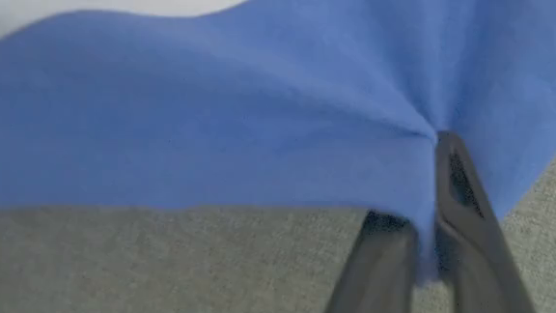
Q1. Give me the depth of the point at <74, 281>.
A1. Maybe 13.7 cm.

Q2. how far between the point at <90, 248> and the point at <86, 230>
A2. About 0.5 cm.

Q3. If I'm looking through this camera, how far away is the point at <90, 248>?
A3. Close to 13.6 cm.

Q4. Answer this for the image: the point at <430, 14> closer to the camera than the point at <89, 289>? True or false?
A4. True.

